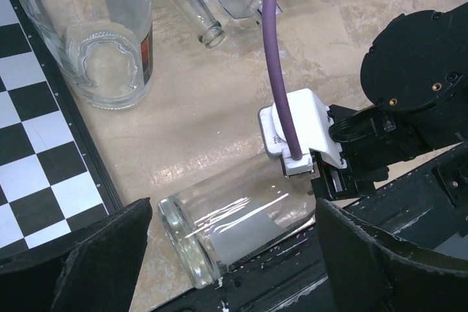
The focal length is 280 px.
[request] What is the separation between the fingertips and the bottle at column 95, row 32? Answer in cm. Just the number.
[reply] 16.8
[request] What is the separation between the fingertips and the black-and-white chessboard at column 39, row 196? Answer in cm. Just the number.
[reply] 22.5
